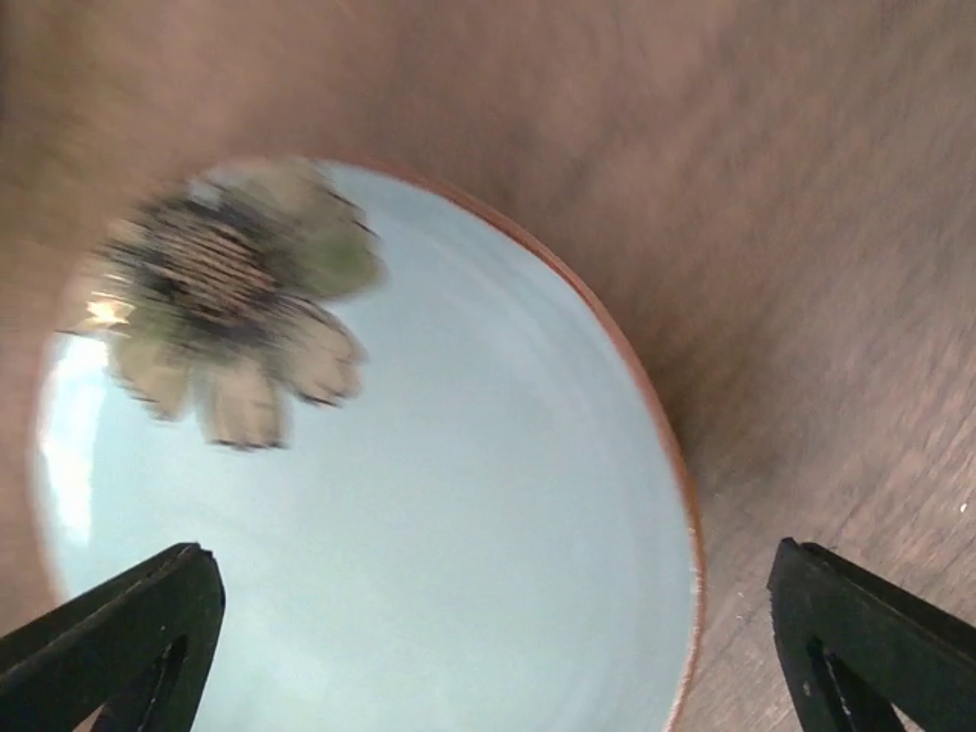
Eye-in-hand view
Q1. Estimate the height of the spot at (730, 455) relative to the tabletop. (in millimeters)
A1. It's 0mm up.

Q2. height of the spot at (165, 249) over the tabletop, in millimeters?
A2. Its height is 17mm.

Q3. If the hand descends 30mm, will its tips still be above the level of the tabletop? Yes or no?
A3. Yes

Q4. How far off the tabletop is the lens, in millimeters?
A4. The camera is at 147mm.

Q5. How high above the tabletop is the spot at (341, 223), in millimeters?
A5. It's 16mm up.

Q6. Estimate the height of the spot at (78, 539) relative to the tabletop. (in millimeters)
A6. Its height is 16mm.

